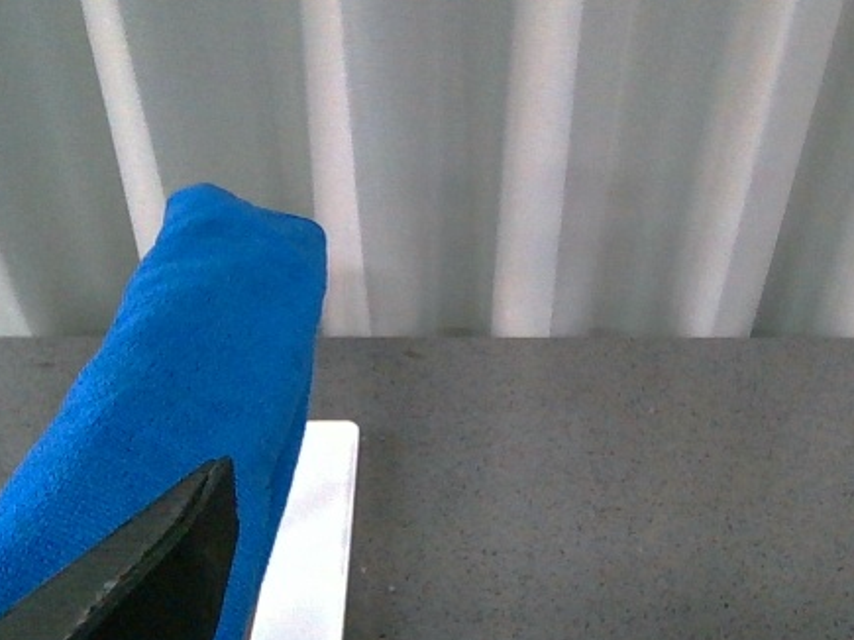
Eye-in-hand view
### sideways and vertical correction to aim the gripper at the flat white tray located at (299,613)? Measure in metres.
0.104 m left, 0.270 m down

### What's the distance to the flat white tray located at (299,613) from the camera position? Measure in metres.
Approximately 0.416 m

